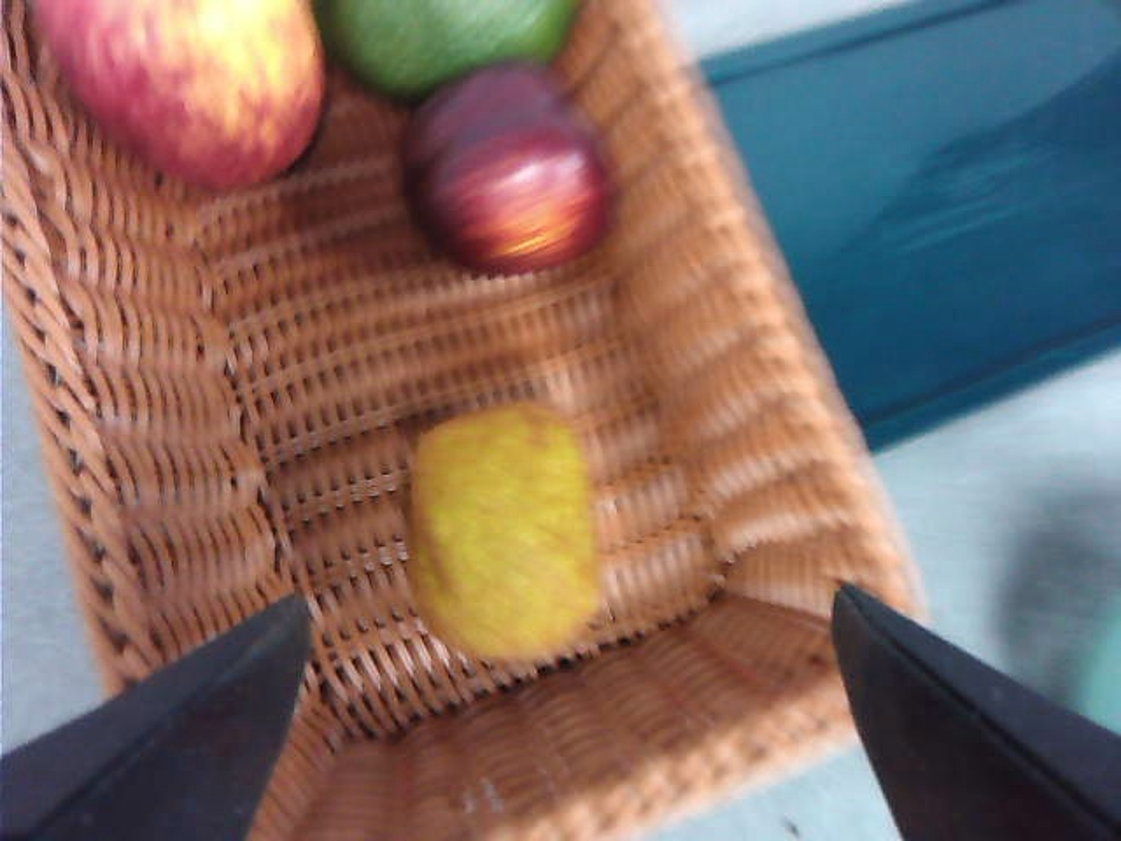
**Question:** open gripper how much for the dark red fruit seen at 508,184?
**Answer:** 0.058 m

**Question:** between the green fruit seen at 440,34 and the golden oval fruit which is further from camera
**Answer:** The green fruit

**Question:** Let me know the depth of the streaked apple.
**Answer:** 0.212 m

